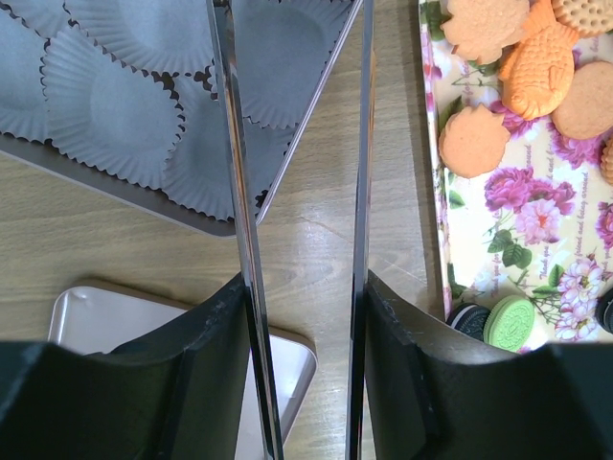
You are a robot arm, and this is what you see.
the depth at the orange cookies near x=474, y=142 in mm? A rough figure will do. 215
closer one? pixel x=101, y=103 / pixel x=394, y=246 pixel x=101, y=103
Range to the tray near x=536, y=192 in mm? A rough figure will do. 244
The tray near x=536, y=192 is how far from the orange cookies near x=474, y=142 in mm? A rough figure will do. 66
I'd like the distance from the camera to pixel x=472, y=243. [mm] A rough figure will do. 255
